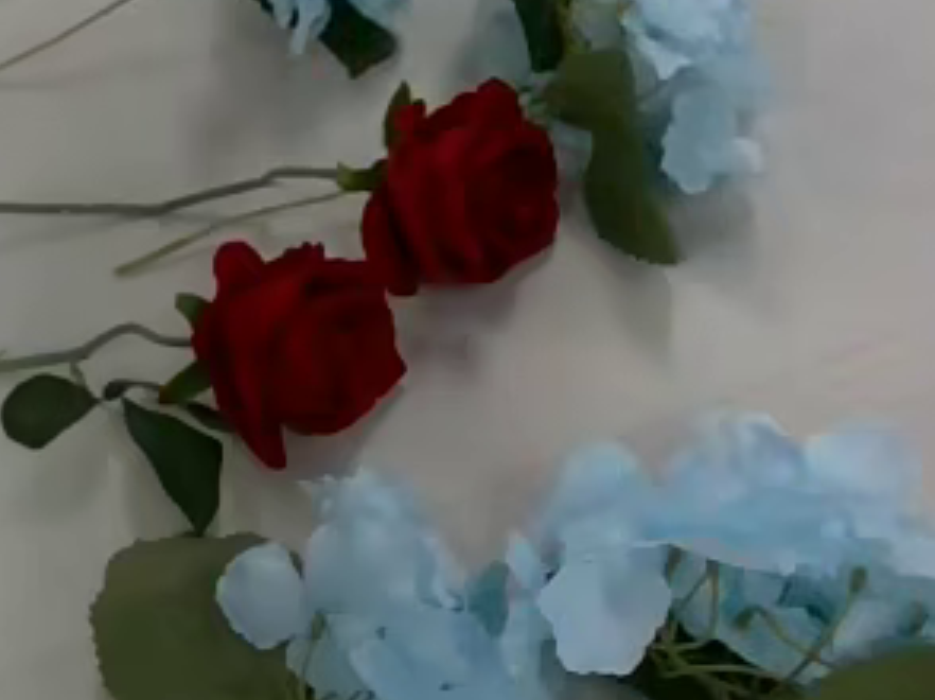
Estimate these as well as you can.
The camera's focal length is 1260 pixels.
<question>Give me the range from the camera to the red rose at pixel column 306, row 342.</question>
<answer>18.5in.</answer>
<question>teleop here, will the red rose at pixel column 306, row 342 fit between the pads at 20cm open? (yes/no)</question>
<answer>Yes.</answer>
